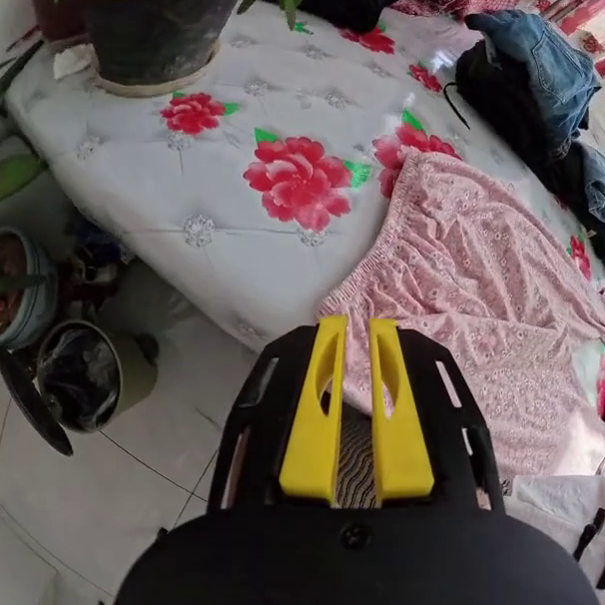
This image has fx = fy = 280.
Operator: Check whether the distance from the camera to pixel x=532, y=110 is below 17 cm. Write 1 for yes and 0 for no.
Robot: 0
Operator: Pixel x=153, y=293 vs the pink floral long pants located at x=478, y=301: is the first one nearer the camera? Write 1 for yes and 0 for no.
Robot: 0
Operator: What's the depth of the white quilted bedspread located at x=209, y=171 in this frame in cm?
Robot: Approx. 27.8 cm.
Operator: Let me know the depth of pixel x=286, y=96. (Unit: cm)
Robot: Approx. 32.2 cm.
Operator: What's the range from the camera to pixel x=232, y=167 in cm?
Robot: Approx. 28.5 cm.
Operator: Tell me the distance from the viewpoint to pixel x=595, y=327. (Unit: cm)
Robot: Approx. 43.2 cm.
